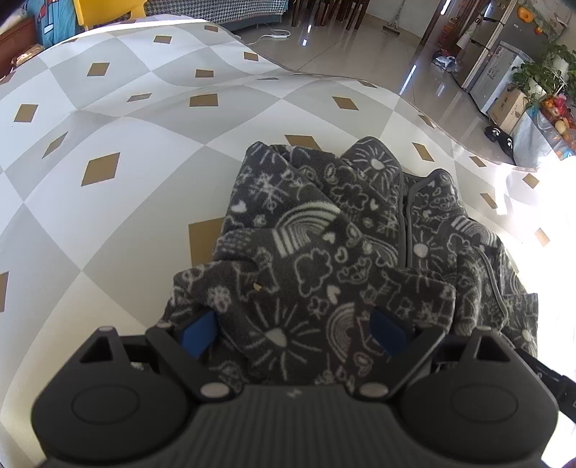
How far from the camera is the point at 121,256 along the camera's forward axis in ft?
0.640

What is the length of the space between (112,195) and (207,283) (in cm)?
15.9

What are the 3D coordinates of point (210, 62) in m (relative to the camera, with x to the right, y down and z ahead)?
(-0.203, -0.454, 0.516)

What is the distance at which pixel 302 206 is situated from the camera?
0.690 feet

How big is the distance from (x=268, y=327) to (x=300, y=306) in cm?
2.7

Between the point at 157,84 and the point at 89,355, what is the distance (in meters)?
0.559

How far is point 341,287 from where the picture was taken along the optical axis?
0.662ft

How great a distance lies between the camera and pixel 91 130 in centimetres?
26.6

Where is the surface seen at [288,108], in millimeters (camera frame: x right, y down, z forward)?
(-8, -218, 378)

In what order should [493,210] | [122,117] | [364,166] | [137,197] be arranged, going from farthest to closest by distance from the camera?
[493,210] → [122,117] → [364,166] → [137,197]

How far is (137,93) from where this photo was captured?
38.9 cm

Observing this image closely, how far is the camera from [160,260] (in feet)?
0.664

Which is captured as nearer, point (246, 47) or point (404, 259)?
point (404, 259)

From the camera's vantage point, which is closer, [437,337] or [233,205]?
[437,337]

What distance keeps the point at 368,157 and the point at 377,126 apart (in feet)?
0.696

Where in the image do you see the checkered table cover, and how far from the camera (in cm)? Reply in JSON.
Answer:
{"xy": [108, 126], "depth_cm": 27.1}

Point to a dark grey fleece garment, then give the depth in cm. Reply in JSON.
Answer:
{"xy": [342, 245], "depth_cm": 21.5}

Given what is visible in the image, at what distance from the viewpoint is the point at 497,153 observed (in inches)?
51.56

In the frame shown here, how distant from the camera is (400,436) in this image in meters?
0.043
